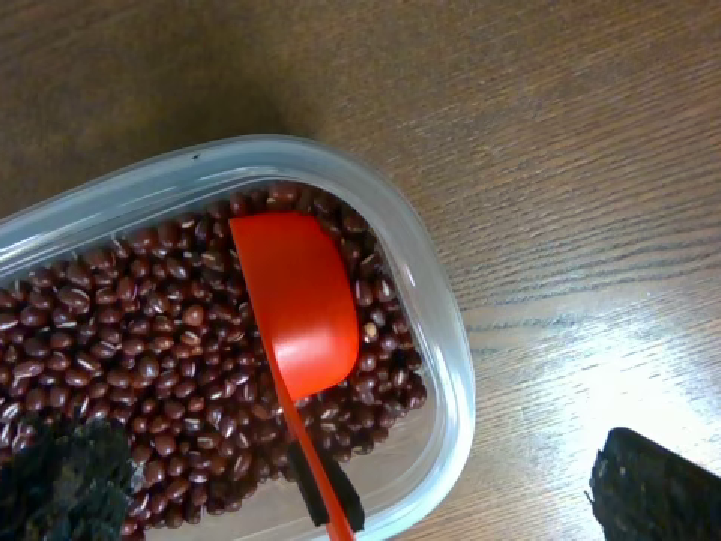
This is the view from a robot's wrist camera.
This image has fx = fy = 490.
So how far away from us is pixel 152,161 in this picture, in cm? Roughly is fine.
12 centimetres
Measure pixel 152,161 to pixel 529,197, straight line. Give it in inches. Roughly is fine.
5 inches
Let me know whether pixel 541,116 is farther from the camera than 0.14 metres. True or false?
true
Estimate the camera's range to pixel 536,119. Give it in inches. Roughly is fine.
7 inches
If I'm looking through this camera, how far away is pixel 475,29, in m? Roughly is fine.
0.17 metres
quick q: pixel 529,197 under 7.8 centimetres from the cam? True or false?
false
